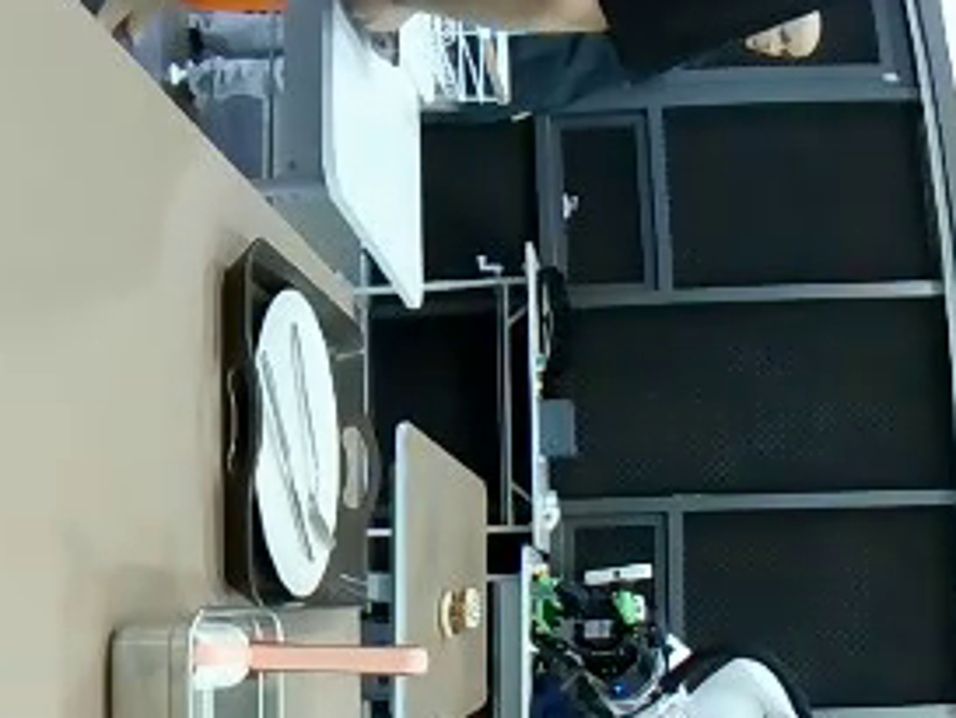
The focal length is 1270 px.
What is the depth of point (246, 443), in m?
0.94
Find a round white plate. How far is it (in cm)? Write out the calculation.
Position in the image: (309, 397)
Edge pixels: (295, 292), (295, 593)
Apparent size = 593 - 292 = 301 px
True size ≈ 25.6 cm
Depth = focal length × true size / apparent size = 1270 × 25.6 / 301 = 108.0 cm
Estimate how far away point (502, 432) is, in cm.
401.0
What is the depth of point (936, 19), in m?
3.91
